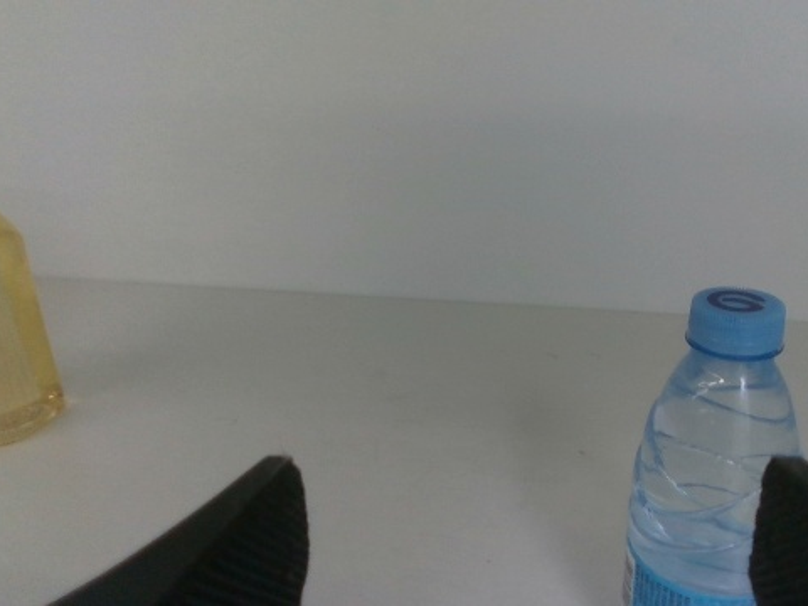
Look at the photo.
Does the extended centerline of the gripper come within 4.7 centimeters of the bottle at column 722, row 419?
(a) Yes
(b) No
(b)
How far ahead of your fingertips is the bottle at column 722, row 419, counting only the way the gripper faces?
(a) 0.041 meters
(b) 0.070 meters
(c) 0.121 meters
(c)
